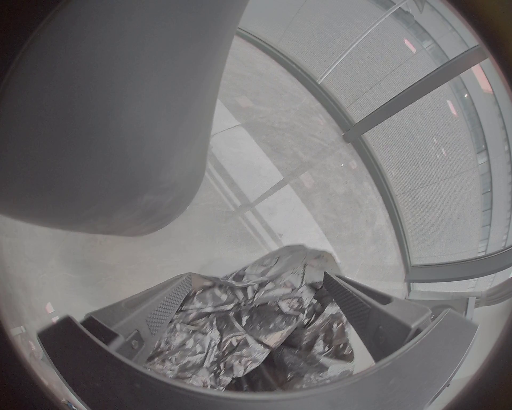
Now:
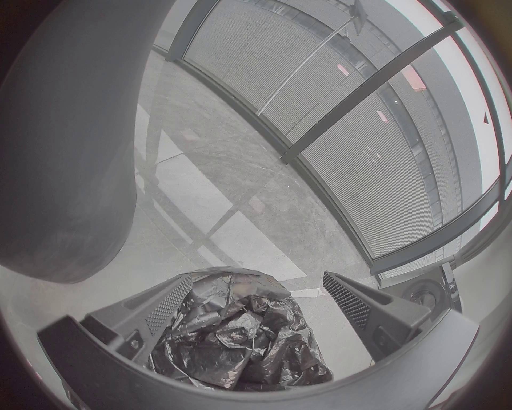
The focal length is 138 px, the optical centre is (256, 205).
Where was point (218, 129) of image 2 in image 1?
[280, 98]
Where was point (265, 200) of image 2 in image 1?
[323, 178]
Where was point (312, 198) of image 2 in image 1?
[368, 184]
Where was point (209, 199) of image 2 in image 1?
[271, 170]
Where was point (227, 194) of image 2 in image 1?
[288, 167]
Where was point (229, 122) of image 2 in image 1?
[291, 91]
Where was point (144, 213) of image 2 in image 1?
[210, 177]
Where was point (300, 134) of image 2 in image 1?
[365, 111]
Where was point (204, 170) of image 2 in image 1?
[267, 140]
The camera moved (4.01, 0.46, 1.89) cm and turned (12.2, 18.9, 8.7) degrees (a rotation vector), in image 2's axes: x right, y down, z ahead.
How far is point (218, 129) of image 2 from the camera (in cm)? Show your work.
In image 1: (280, 98)
Lens distortion: too large to triangulate
Depth by eye ≈ 66.3 cm
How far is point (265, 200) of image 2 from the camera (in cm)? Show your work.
In image 1: (323, 178)
Lens distortion: small
Without the rotation = (323, 178) rotated by (-12.2, -18.9, -8.7) degrees = (270, 203)
Shift in x = 270 − 265 = 5 px, too small to triangulate
Depth by eye ≈ 60.8 cm
